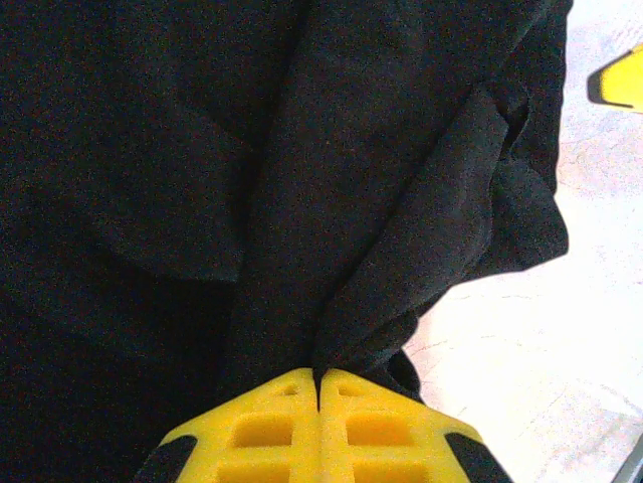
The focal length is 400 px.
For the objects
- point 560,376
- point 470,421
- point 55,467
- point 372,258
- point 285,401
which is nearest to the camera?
point 285,401

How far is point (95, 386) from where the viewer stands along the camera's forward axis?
0.106 m

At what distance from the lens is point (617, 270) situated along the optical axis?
33.9cm

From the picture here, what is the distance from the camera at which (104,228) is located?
0.110 meters

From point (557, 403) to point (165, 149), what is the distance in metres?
0.289

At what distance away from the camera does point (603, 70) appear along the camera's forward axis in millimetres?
192

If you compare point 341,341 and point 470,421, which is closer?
point 341,341

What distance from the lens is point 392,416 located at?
0.231 feet

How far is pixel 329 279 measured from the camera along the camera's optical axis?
125 mm

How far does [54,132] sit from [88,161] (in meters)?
0.011

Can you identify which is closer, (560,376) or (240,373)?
(240,373)

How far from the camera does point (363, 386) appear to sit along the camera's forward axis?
3.14 inches

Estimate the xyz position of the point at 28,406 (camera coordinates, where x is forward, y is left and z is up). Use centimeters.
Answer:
(10.0, 7.3, -4.2)

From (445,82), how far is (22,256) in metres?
0.207

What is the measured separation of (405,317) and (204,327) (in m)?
0.070

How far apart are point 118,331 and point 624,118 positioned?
46.7cm

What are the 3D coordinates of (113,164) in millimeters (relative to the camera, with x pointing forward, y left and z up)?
(115, 59, 23)

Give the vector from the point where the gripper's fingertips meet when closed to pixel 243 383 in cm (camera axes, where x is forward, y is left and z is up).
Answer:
(1.4, 2.0, -0.3)

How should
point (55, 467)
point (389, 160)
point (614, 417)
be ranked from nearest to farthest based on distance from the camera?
point (55, 467) < point (389, 160) < point (614, 417)

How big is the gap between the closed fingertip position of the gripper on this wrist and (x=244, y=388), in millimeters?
24

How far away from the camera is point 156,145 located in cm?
11.9

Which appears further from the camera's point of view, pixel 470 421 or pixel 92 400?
pixel 470 421

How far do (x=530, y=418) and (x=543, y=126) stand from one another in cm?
19.8

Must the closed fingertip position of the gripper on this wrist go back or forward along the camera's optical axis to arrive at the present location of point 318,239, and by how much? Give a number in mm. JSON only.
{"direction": "forward", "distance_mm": 37}

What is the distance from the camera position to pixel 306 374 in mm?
86

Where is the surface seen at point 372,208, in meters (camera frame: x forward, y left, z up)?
(0.153, -0.022, 0.013)

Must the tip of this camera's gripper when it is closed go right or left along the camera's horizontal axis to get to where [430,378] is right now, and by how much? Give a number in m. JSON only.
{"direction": "right", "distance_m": 0.057}
